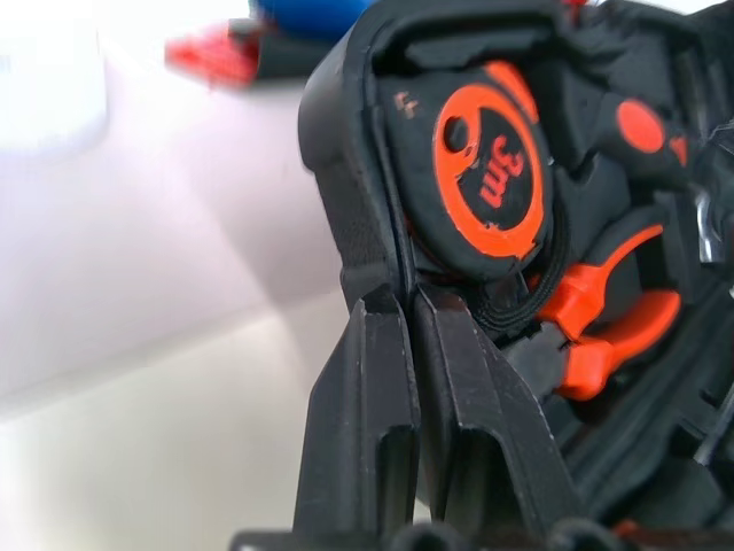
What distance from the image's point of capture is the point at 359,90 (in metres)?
0.094

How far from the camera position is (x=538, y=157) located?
0.411 ft

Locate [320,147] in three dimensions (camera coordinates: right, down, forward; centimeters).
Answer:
(-1.0, -2.9, 10.2)

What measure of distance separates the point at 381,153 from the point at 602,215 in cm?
9.2

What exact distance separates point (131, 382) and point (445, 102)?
0.434 ft

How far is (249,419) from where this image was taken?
0.496ft

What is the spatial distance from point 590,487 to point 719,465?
4.9 cm

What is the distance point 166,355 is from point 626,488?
0.157 metres

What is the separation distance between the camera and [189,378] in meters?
0.158

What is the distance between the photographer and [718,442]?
0.146 metres

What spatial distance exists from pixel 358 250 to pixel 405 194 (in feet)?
0.054

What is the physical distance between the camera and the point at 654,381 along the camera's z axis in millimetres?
151

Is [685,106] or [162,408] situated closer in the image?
[162,408]

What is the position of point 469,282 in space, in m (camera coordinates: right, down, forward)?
(0.025, 0.002, 0.110)

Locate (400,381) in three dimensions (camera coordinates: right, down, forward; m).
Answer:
(0.005, 0.015, 0.065)

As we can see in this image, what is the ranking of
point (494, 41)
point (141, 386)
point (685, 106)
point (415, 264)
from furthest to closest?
point (685, 106), point (141, 386), point (494, 41), point (415, 264)

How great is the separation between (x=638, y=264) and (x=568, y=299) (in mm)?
54

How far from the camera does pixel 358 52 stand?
9.6 cm

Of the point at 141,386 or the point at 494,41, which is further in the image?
the point at 141,386

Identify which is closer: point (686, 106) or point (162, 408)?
point (162, 408)

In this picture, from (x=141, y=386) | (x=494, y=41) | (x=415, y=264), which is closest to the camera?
(x=415, y=264)

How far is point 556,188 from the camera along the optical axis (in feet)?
0.448

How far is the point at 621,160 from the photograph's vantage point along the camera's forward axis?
0.151 metres
